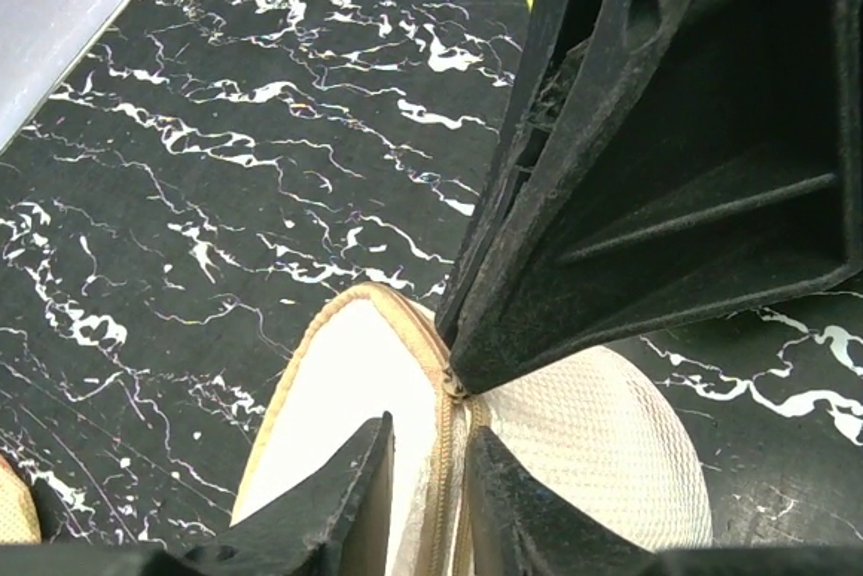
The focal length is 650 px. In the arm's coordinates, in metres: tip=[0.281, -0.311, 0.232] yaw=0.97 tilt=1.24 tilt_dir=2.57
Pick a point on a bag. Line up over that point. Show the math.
Bag: at (585, 423)
Going straight down, the gripper lands at: (427, 439)
Offset right in the image ≈ 0.041 m
Offset up in the image ≈ 0.011 m
Image right, in the arm's axes = (cos(yaw), sin(yaw)) = (cos(0.97), sin(0.97)) = (0.565, 0.825)
Image up, in the arm's axes = (-sin(yaw), cos(yaw)) = (-0.825, 0.565)
Move = offset right × image right + offset up × image up = 0.041 × (0.565, 0.825) + 0.011 × (-0.825, 0.565) = (0.014, 0.040) m
Target = tip + move = (0.281, -0.311) + (0.014, 0.040) = (0.295, -0.271) m
Length of the move = √(0.014² + 0.040²) = 0.042 m
Already lined up (within 0.02 m)? 0.042 ≥ 0.02, so no
